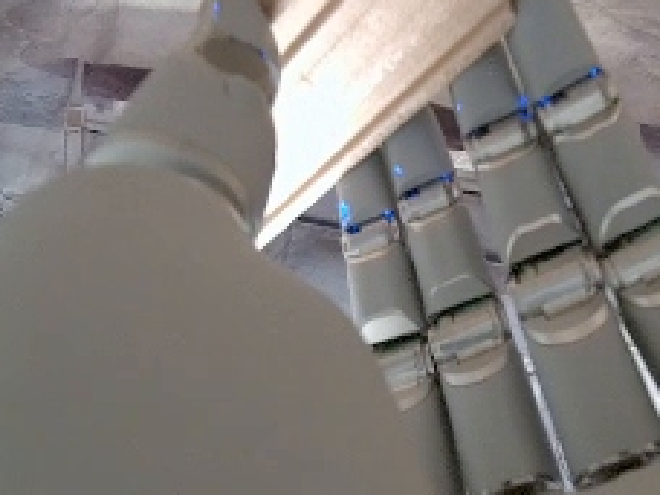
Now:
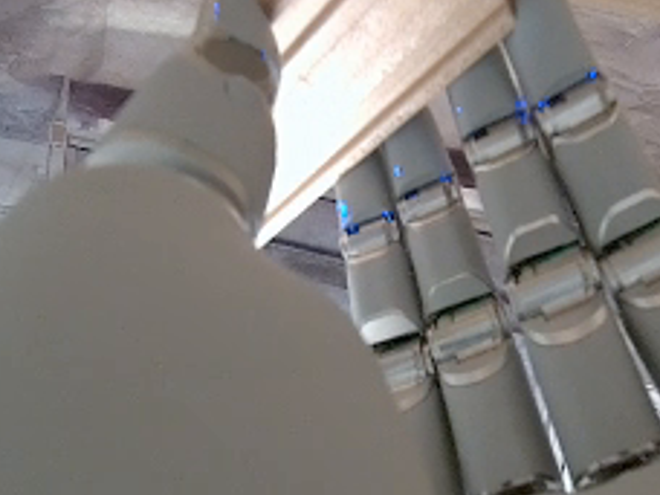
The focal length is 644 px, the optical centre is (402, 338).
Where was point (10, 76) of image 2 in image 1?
[23, 62]
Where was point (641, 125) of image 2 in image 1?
out of view
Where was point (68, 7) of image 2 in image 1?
out of view
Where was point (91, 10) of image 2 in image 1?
out of view
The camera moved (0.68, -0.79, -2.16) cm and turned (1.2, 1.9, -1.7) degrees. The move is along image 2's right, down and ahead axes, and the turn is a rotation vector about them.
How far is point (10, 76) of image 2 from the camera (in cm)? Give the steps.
Match in image 1: (23, 62)
Lens distortion: small, but non-square pixels can throw off triangulation
Depth ≈ 78.7 cm
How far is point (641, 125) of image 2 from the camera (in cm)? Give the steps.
Match in image 1: out of view, so can't triangulate
Depth ≈ 54.7 cm
